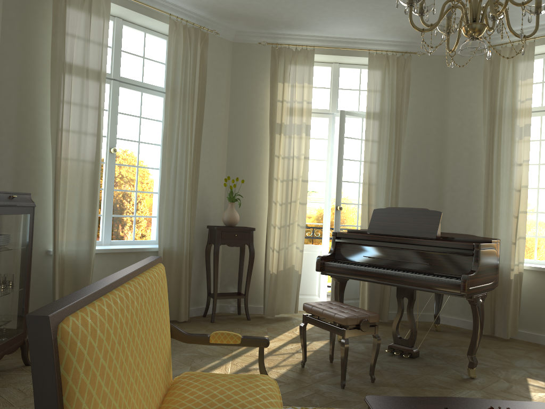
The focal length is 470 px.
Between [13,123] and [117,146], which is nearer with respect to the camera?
[13,123]

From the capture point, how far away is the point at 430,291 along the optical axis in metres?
3.97

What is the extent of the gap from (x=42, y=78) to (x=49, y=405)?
4.07m

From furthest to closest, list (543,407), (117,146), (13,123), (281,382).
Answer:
(117,146), (13,123), (281,382), (543,407)

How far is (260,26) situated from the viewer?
582 cm

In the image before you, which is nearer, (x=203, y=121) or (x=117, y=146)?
(x=117, y=146)

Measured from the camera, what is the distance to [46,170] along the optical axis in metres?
4.45

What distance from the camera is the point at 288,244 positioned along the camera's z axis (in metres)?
5.96

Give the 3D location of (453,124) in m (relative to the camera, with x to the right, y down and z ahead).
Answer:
(2.34, -1.03, 6.09)

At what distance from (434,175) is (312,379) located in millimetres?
3473

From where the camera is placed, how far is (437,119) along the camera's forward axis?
6194mm

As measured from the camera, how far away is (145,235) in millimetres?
5613

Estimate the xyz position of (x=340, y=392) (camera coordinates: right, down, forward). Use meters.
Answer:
(0.52, 1.42, 3.57)

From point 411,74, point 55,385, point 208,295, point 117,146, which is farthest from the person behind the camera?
point 411,74

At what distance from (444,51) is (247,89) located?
103 inches

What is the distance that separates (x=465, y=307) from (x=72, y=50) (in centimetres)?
529

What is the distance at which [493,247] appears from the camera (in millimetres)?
4144

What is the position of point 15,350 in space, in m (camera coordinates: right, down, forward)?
(-1.96, 1.11, 3.60)

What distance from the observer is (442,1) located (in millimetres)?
4911

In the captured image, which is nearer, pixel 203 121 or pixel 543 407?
pixel 543 407

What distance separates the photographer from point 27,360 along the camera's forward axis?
12.4 feet

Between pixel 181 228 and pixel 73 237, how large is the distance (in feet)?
4.04

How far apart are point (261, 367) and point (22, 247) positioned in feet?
7.47
